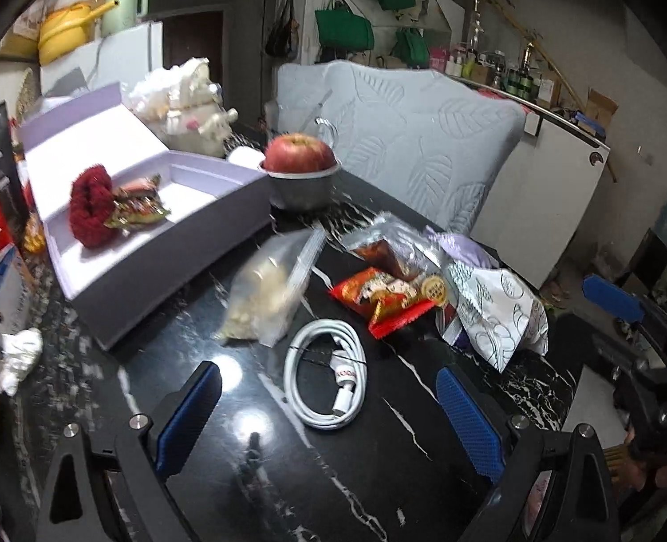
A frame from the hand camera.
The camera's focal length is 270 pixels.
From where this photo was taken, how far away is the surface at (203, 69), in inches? Roughly 12.3 in.
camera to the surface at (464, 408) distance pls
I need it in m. About 0.080 m.
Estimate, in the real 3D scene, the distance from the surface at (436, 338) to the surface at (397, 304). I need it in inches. My estimate is 2.1 in.
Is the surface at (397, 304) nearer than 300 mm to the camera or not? Yes
